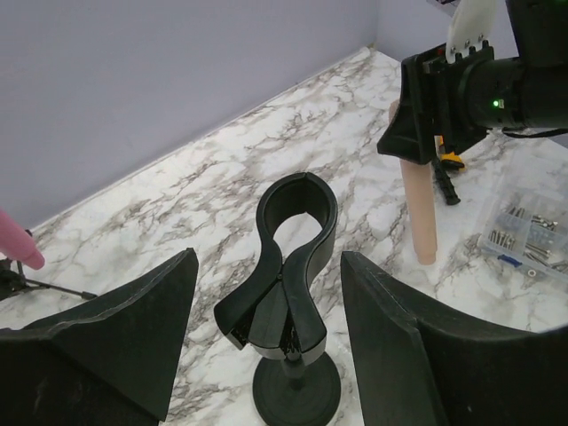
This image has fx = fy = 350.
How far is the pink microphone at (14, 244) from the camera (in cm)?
37.3
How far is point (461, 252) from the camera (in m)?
0.536
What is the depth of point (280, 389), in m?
0.418
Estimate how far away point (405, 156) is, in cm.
36.9
